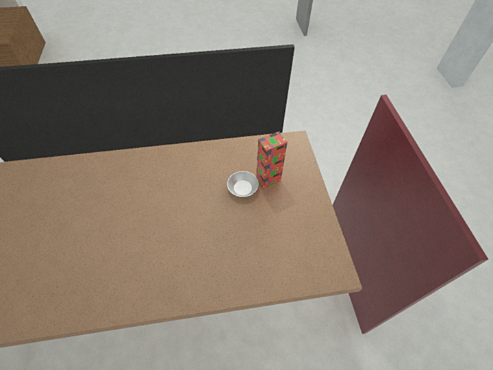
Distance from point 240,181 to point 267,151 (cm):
19.3 cm
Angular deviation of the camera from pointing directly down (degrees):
35°
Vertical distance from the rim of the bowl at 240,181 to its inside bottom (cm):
2.3 cm
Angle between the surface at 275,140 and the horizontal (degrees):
0°
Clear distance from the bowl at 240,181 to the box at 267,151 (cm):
0.7 cm
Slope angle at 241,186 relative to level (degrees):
0°
